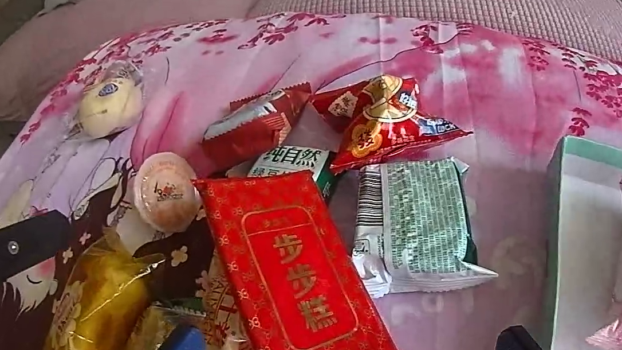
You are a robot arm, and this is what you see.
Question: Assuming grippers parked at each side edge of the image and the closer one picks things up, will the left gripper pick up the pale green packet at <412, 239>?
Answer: no

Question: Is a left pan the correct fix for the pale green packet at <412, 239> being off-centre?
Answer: no

